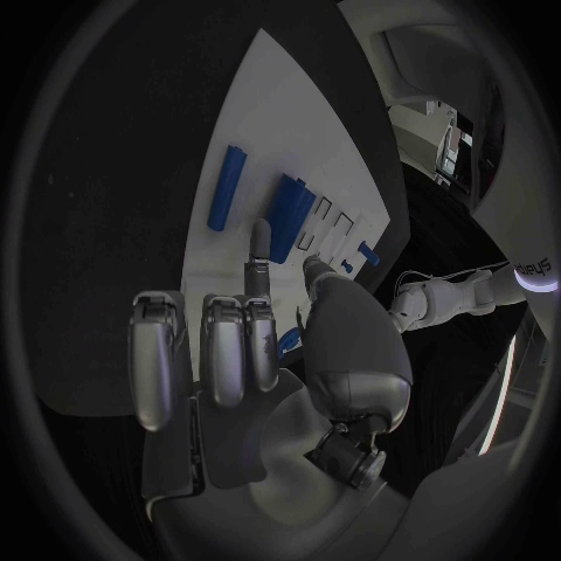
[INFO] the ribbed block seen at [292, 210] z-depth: 4.8 inches.
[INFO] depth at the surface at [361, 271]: 15.2 inches.
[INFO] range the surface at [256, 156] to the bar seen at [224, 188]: 1.4 inches.
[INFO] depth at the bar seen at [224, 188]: 3.8 inches.
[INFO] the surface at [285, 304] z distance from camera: 9.8 inches.
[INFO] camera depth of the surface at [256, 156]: 4.2 inches.
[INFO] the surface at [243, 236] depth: 5.6 inches.
